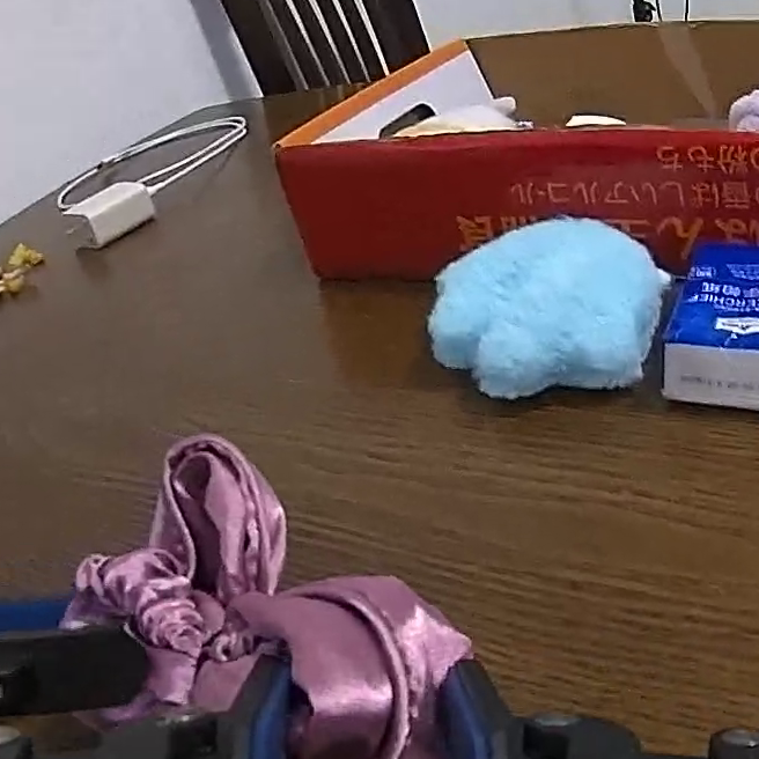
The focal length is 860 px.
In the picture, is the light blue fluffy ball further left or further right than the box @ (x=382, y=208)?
right
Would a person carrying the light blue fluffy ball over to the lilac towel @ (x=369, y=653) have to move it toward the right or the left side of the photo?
left
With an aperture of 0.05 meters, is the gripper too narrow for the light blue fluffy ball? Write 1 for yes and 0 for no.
1
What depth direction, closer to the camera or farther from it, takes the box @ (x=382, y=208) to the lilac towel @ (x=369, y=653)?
closer
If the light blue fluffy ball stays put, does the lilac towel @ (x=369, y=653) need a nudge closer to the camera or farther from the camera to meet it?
farther
